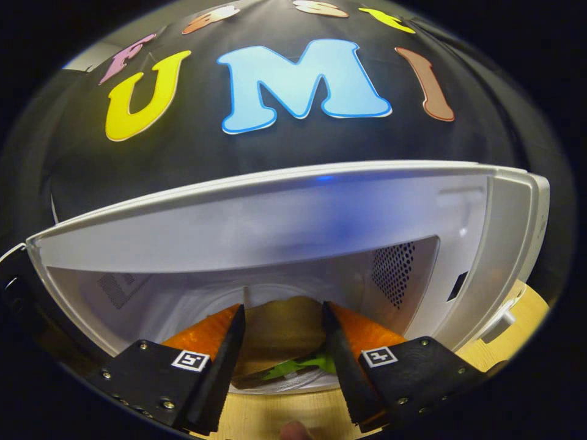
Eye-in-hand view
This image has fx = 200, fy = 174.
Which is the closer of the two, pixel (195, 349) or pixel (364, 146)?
pixel (195, 349)

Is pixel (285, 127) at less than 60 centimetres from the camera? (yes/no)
yes

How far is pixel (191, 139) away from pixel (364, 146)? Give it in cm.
34.4 centimetres

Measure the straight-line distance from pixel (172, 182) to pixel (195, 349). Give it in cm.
40.0 centimetres

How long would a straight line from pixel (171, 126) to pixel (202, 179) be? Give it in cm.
16.7 centimetres

